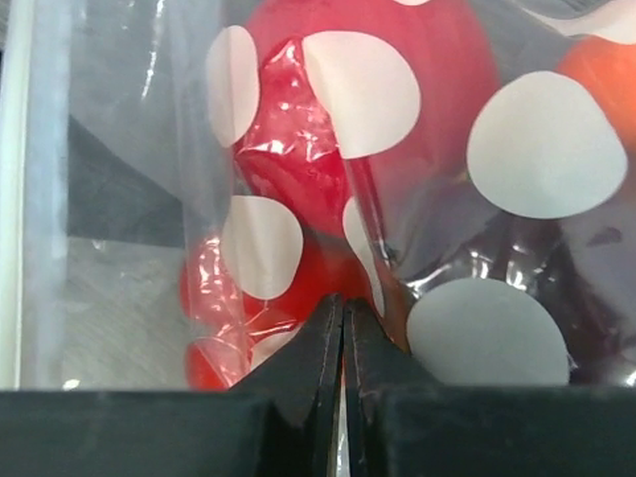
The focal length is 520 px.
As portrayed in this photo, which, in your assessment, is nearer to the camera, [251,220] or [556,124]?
[556,124]

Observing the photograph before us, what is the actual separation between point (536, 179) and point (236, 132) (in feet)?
0.229

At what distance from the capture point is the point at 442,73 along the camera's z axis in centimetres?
11.1

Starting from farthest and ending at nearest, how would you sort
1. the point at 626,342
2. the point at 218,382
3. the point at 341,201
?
the point at 218,382, the point at 341,201, the point at 626,342

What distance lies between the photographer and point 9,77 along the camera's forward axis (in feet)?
0.461

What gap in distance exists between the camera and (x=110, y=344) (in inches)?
8.79

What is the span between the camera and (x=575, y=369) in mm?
101

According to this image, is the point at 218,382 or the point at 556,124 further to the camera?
the point at 218,382

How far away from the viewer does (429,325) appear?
107 mm

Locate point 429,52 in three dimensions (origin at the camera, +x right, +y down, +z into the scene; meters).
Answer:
(0.024, -0.040, 0.111)

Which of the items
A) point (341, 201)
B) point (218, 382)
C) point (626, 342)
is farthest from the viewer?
point (218, 382)

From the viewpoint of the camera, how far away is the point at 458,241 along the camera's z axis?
10.9cm

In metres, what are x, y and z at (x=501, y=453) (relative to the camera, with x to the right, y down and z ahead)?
(0.011, 0.013, 0.031)

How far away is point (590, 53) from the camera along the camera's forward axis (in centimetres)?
10.9

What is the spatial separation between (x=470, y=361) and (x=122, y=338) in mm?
164

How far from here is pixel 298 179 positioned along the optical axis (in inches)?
4.85

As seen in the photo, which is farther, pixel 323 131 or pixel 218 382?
pixel 218 382

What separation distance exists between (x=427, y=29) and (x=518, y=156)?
1.34 inches

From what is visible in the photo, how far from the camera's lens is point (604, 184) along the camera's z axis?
10.3 centimetres

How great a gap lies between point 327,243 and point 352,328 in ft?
0.081

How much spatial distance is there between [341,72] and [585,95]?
5.2 cm

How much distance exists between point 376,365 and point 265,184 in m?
0.056

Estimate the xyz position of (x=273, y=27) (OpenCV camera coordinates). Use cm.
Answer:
(-1.0, -4.9, 12.1)
